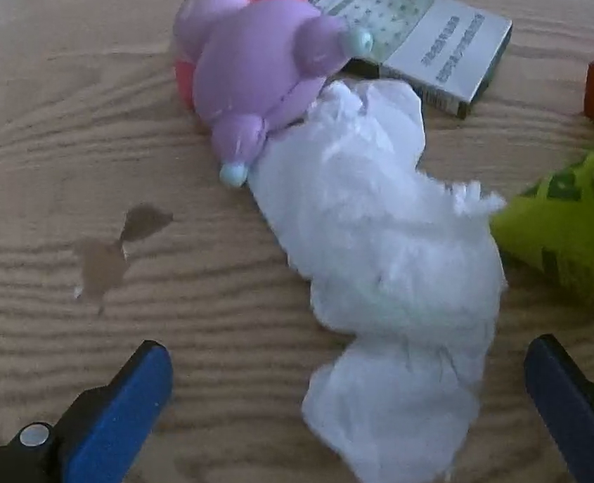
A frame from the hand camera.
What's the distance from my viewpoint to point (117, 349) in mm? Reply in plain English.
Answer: Along the camera's viewing axis, point (117, 349) is 122 mm out.
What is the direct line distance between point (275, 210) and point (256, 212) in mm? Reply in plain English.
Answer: The distance of point (275, 210) from point (256, 212) is about 12 mm.
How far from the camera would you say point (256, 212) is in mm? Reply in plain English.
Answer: Seen from the camera, point (256, 212) lies at a depth of 138 mm.
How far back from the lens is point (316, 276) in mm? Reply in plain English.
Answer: Relative to the camera, point (316, 276) sits at a depth of 114 mm.
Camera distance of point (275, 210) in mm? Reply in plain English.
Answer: In camera coordinates, point (275, 210) has a depth of 128 mm.
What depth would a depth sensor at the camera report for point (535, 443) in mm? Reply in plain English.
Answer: The camera sees point (535, 443) at a depth of 101 mm.
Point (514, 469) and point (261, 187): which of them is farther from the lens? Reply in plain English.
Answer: Between point (514, 469) and point (261, 187), the object deeper in the scene is point (261, 187).
